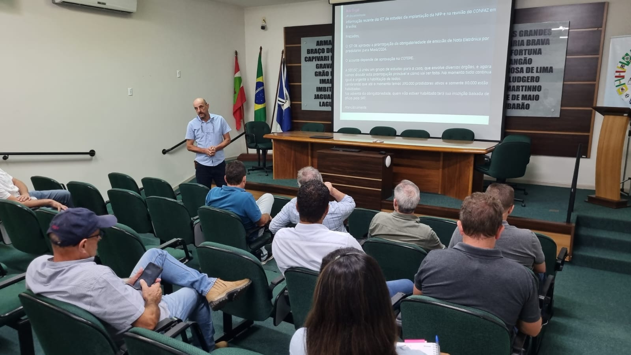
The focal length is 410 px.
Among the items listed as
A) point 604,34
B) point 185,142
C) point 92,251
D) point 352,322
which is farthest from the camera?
point 185,142

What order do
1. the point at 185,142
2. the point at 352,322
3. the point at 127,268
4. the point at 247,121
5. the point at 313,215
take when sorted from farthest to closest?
1. the point at 247,121
2. the point at 185,142
3. the point at 127,268
4. the point at 313,215
5. the point at 352,322

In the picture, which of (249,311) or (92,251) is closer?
(92,251)

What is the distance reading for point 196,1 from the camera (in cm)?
719

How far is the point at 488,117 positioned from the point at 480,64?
79cm

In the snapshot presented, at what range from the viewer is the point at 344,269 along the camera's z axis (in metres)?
1.05

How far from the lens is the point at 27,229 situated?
3.08m

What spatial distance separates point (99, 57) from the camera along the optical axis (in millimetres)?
5754

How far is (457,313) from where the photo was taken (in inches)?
61.9

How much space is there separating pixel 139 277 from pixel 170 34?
565 centimetres

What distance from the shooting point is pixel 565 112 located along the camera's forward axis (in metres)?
5.88

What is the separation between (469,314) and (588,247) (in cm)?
348

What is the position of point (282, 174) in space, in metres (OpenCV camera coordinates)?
(-0.51, -0.05, 6.32)

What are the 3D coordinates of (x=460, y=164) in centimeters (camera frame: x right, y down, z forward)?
(178, -16, 501)

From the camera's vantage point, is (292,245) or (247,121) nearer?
(292,245)

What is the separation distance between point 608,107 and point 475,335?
431cm

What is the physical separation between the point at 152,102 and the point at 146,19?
127 cm

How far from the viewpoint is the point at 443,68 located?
6.39 meters

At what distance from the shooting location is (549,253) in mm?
2738

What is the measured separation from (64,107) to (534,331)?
230 inches

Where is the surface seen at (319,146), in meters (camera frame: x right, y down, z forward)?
(0.06, -0.46, 6.12)

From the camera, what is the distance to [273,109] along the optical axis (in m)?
8.51

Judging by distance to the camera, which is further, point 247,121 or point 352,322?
point 247,121
